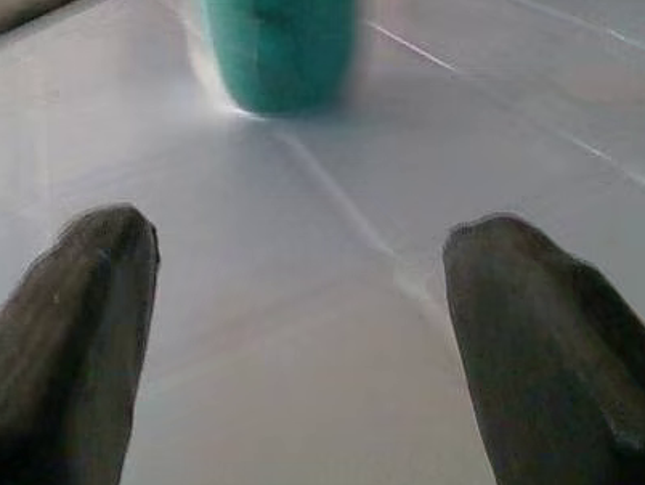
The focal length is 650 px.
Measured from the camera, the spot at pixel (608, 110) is 304 millimeters away.
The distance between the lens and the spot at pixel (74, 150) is 284 millimeters.
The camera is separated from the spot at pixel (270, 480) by 146 millimeters.
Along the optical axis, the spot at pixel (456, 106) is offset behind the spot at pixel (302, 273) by 102 millimeters.
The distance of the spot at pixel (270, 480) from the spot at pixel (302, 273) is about 77 millimeters.
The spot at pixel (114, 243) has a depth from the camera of 83 millimeters.
